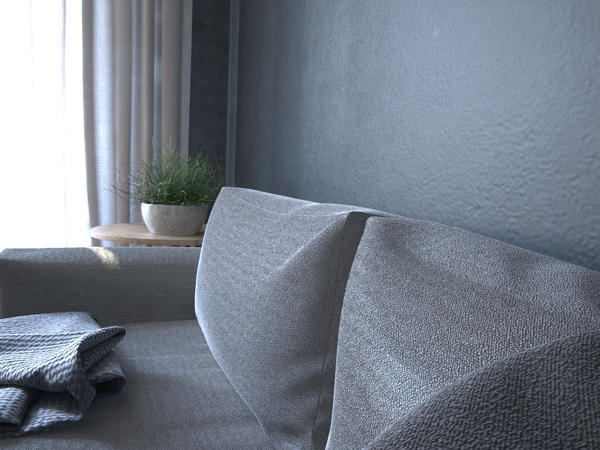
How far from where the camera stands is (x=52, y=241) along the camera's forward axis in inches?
96.9

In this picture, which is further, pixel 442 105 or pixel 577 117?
pixel 442 105

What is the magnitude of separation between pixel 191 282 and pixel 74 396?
69 cm

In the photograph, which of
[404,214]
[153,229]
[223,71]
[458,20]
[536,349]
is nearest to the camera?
[536,349]

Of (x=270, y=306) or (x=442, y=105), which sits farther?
(x=442, y=105)

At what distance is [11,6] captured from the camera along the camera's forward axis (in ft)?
7.44

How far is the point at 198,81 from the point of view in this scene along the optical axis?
278cm

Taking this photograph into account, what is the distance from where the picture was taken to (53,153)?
2.43 meters

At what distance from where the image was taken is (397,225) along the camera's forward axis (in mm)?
625

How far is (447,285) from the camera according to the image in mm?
473

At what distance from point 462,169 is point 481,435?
750mm

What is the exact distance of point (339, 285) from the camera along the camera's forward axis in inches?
28.1

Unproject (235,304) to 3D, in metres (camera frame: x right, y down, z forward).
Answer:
(-0.11, 0.12, 0.90)

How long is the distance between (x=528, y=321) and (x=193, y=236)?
1561 millimetres

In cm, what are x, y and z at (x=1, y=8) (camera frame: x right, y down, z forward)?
(-129, -97, 225)

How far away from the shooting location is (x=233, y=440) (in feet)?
2.71

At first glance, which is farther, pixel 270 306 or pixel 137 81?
pixel 137 81

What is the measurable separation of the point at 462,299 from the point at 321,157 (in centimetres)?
117

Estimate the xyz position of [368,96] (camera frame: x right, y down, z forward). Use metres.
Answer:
(0.17, -0.34, 1.28)

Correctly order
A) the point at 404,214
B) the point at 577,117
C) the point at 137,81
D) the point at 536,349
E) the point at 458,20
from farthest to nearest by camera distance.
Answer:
the point at 137,81 > the point at 404,214 > the point at 458,20 > the point at 577,117 > the point at 536,349

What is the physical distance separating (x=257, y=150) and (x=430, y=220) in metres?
1.37

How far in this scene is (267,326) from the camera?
0.79 metres

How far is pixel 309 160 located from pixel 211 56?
1.42m
